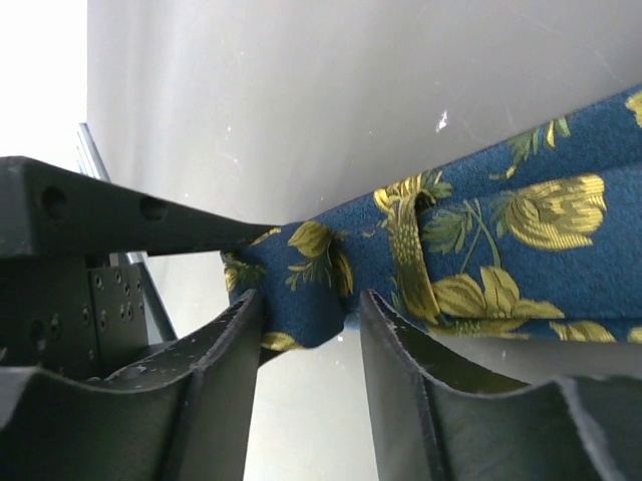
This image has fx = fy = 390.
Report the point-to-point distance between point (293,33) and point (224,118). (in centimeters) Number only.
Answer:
8.3
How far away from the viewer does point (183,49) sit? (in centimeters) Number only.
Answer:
28.9
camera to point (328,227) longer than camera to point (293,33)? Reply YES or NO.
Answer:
NO
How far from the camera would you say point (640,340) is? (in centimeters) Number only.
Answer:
9.0
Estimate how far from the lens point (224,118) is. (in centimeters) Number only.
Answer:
24.9
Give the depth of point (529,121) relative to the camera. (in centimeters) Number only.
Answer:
10.8
